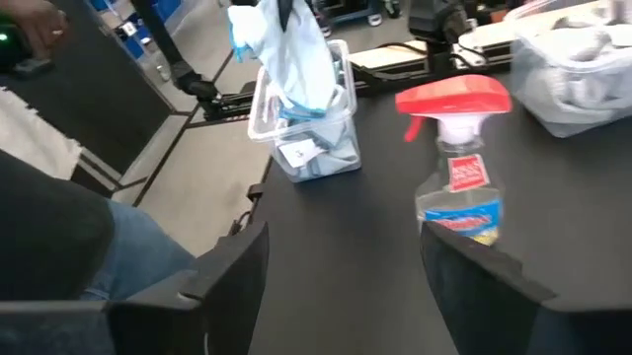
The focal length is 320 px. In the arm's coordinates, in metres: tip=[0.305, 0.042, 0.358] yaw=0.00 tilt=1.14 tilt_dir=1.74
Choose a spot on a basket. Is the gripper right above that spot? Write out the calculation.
Basket: at (307, 138)
Where the gripper would land: below the image
Gap right in the image ~ -0.114 m
Gap up in the image ~ 0.360 m
Image right, in the arm's axes = (cos(yaw), sin(yaw)) = (cos(0.00), sin(0.00)) = (1.000, 0.000)
Image up, in the arm's axes = (-sin(yaw), cos(yaw)) = (0.000, 1.000)
Move = gap right * image right + gap up * image up = -0.114 * (1.000, 0.000) + 0.360 * (0.000, 1.000) = (-0.114, 0.360) m
New position = tip + move = (0.305, 0.042) + (-0.114, 0.360) = (0.191, 0.402) m
Distance to move = sqrt((-0.114)**2 + 0.360**2) = 0.378 m
Lined up (within 0.02 m)? 0.378 >= 0.02, so no
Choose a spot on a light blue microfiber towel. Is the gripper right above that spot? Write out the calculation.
Light blue microfiber towel: at (295, 59)
Where the gripper would land: below the image
Gap right in the image ~ -0.083 m
Gap up in the image ~ 0.383 m
Image right, in the arm's axes = (cos(yaw), sin(yaw)) = (cos(0.00), sin(0.00)) = (1.000, 0.000)
Image up, in the arm's axes = (-sin(yaw), cos(yaw)) = (0.000, 1.000)
Move = gap right * image right + gap up * image up = -0.083 * (1.000, 0.000) + 0.383 * (0.000, 1.000) = (-0.083, 0.383) m
New position = tip + move = (0.305, 0.042) + (-0.083, 0.383) = (0.222, 0.425) m
Distance to move = sqrt((-0.083)**2 + 0.383**2) = 0.392 m
Lined up (within 0.02 m)? 0.392 >= 0.02, so no
